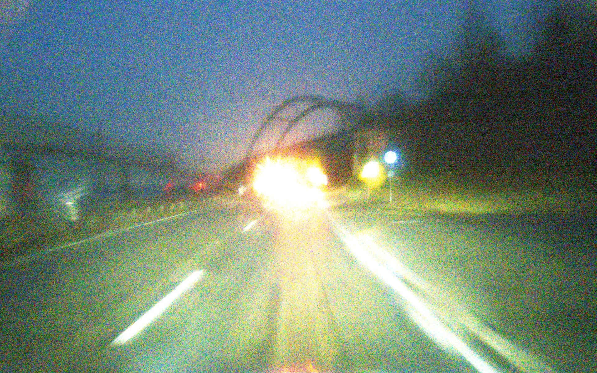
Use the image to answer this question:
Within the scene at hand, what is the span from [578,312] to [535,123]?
20.1 meters

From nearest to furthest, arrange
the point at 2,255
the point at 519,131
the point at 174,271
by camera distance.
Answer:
the point at 174,271 < the point at 2,255 < the point at 519,131

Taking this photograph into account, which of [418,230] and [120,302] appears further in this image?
[418,230]

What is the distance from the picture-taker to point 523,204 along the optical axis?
18.7 metres

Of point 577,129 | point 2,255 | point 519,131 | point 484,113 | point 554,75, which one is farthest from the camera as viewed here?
point 484,113

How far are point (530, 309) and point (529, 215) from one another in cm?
1261

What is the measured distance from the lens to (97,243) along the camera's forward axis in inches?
541

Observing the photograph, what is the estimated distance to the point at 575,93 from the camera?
75.9 feet

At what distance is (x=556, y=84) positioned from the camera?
85.9 feet

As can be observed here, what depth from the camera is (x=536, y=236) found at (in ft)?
38.3

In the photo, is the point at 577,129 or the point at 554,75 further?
the point at 554,75

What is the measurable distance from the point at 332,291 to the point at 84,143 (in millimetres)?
56982

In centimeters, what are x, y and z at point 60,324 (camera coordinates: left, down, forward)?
(277, 153, 574)

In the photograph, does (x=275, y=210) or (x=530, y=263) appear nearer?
(x=530, y=263)

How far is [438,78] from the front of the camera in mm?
40055

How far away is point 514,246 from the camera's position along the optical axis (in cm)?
1062

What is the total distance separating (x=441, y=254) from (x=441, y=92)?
32048 millimetres

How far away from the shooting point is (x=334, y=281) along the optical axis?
8529 mm

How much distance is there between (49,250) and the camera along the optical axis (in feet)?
39.0

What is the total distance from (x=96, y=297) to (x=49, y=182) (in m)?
48.0

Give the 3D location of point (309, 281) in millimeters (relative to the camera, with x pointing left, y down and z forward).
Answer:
(-102, 1512, 8117)

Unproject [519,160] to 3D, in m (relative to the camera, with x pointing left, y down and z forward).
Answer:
(-10.41, -1.03, 24.17)

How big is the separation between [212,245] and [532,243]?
759 cm
